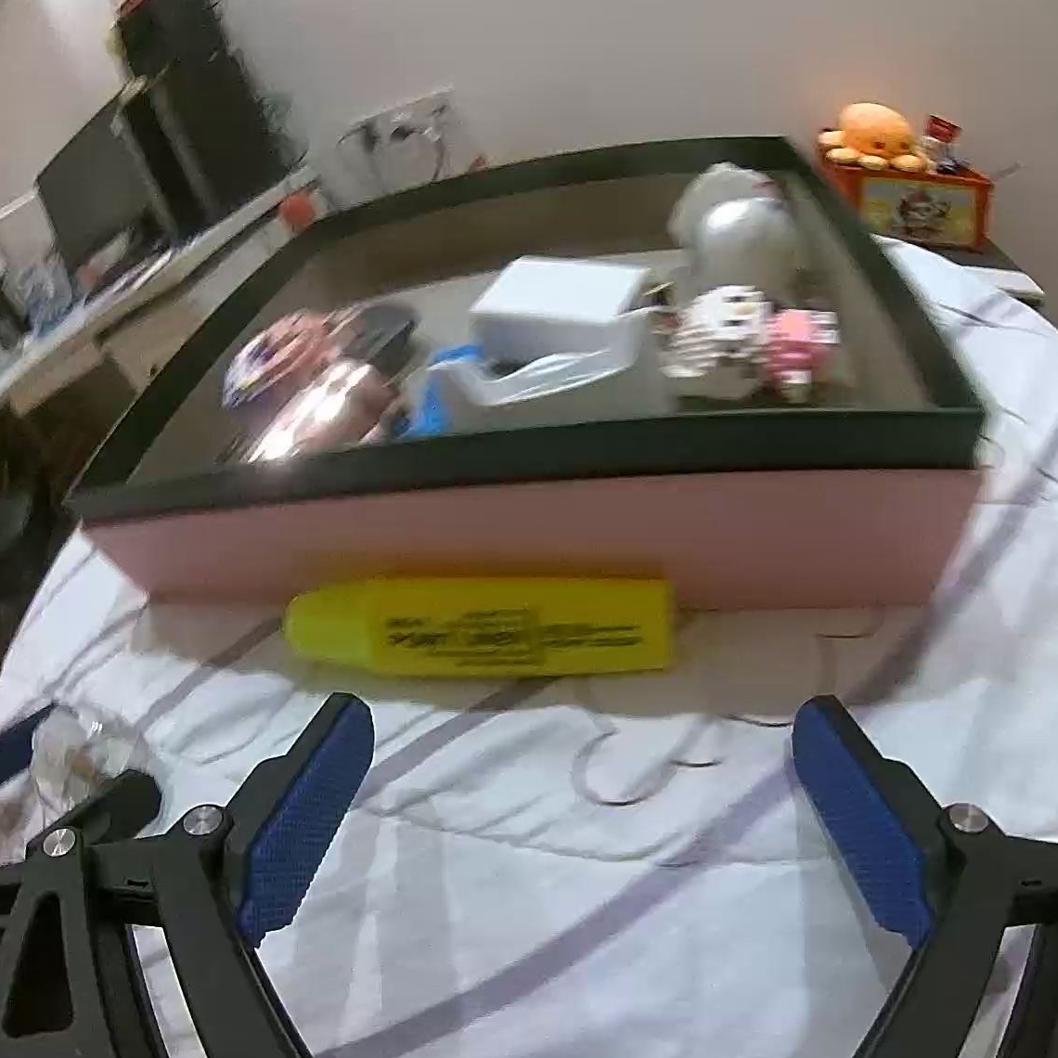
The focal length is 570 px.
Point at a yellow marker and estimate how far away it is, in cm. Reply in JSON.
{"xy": [483, 627], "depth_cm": 12.6}
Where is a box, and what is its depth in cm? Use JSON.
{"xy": [552, 539], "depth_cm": 11.6}
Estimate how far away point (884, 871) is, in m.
0.066
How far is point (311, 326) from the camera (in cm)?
19.1
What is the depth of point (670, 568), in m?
0.119
